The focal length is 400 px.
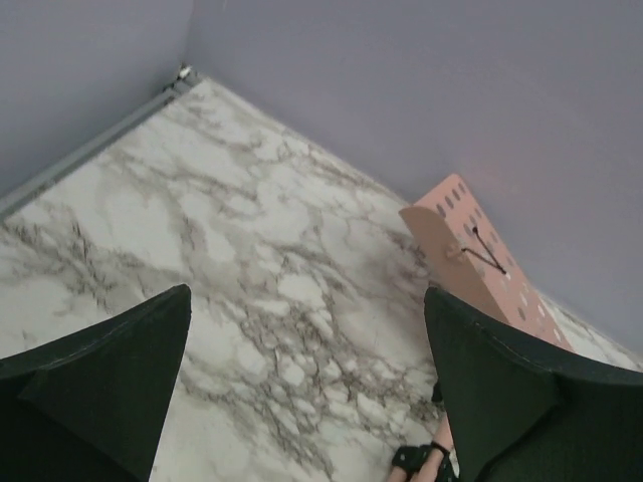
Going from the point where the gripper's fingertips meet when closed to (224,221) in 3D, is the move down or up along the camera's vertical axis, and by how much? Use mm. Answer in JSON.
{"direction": "up", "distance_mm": 47}

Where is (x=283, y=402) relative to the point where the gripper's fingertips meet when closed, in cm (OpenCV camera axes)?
(-3.1, 12.6, 21.4)

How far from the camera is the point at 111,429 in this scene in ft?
0.31

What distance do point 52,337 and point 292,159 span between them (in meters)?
0.37

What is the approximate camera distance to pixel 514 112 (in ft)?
1.69

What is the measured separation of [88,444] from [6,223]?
1.134ft

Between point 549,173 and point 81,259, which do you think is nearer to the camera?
point 81,259

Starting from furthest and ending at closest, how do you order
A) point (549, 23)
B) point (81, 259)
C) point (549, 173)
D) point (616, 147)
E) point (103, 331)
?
point (549, 173) → point (616, 147) → point (549, 23) → point (81, 259) → point (103, 331)

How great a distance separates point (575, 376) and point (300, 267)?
1.323 feet

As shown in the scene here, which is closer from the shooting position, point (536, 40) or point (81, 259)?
point (81, 259)

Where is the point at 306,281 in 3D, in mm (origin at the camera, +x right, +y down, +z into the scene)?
(-21, 41, 455)

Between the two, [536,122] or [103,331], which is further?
[536,122]

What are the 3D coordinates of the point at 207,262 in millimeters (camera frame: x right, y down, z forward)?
(-122, 17, 408)

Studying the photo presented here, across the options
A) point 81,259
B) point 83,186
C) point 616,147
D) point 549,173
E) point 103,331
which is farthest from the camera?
point 549,173

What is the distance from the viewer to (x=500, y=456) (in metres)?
0.09

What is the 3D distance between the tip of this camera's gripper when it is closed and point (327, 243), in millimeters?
357

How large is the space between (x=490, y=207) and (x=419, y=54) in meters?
0.26

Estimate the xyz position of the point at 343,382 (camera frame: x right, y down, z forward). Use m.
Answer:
(0.019, 0.140, 0.403)

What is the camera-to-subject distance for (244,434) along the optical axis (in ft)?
1.09

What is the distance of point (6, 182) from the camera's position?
1.201ft

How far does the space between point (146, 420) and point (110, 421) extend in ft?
0.07

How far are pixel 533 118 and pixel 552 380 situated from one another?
0.54 m

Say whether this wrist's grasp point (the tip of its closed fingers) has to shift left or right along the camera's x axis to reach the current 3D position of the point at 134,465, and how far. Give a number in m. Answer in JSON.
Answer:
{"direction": "left", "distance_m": 0.045}

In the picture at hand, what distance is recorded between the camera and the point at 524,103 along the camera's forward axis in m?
0.50

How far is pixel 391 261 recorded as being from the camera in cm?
54.2

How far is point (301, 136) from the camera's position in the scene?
24.14 inches

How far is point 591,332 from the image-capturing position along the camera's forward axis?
68.1 centimetres
